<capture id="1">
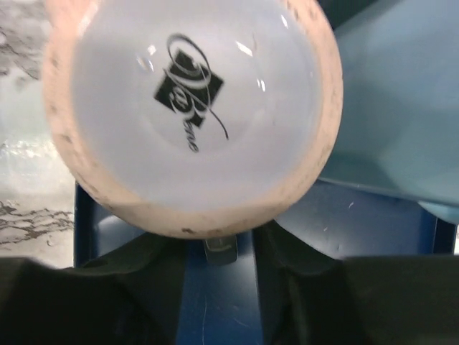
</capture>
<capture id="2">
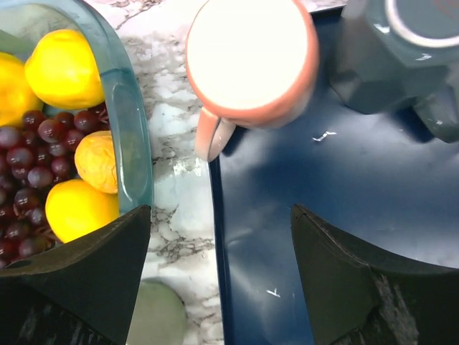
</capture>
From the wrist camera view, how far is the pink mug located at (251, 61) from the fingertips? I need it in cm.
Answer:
8.9
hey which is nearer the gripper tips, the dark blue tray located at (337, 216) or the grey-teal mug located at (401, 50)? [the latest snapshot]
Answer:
grey-teal mug
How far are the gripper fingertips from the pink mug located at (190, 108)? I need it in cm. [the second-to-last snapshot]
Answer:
8.2
